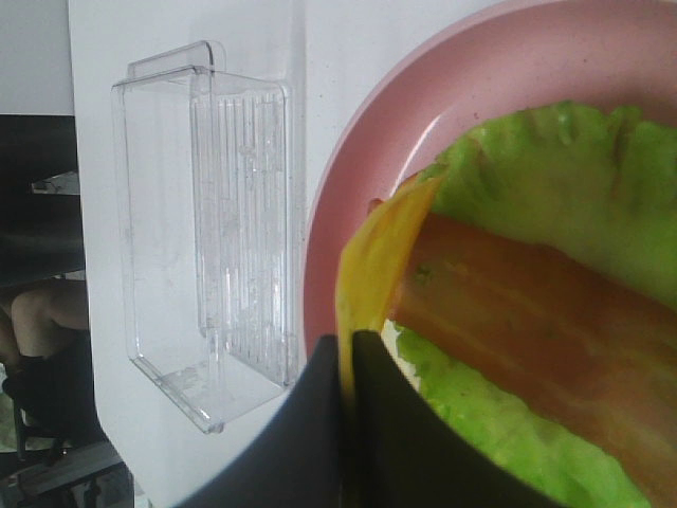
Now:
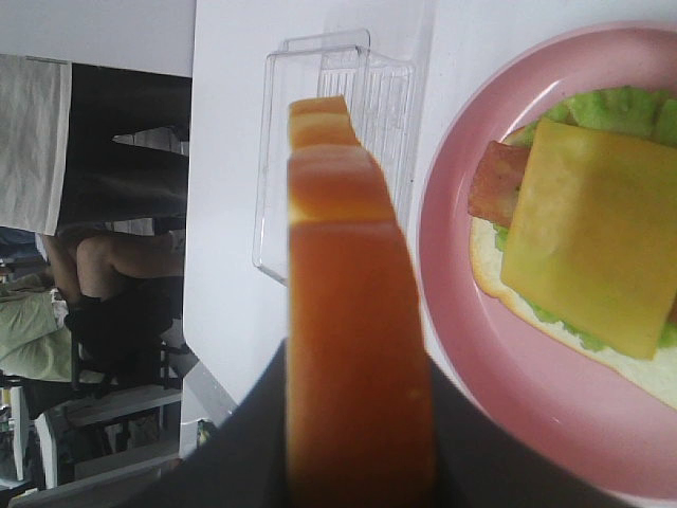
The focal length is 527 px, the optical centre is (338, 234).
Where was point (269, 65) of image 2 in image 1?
[116, 98]
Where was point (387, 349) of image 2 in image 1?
moved
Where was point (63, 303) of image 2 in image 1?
[2, 366]
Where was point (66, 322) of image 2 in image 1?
[5, 387]
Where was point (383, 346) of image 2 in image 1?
moved
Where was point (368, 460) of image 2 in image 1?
moved
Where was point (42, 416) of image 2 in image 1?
out of view
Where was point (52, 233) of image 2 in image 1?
out of view
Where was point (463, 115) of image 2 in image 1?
[338, 156]
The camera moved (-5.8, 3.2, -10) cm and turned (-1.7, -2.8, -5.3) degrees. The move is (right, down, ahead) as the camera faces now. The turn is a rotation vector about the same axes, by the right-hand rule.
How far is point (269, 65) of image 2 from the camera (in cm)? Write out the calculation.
Same point in image 1: (116, 98)
Lens distortion: small
Without the rotation = (116, 98) rotated by (1.7, 2.8, 5.3) degrees = (158, 65)
Disparity in x = 158 - 269 = -111 px
Pixels from centre = 158 - 338 = -180 px
Depth = (focal length * move right - pixels from centre * move ahead) / disparity = (527 * (-5.8) - (-180) * (-10)) / (-111) = (-3056.6 - 1800) / (-111) = -4856.6 / (-111) = 43.8 cm
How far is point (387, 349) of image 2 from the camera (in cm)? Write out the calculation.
Same point in image 1: it moved, so can't triangulate
Depth ~ 6.9 cm
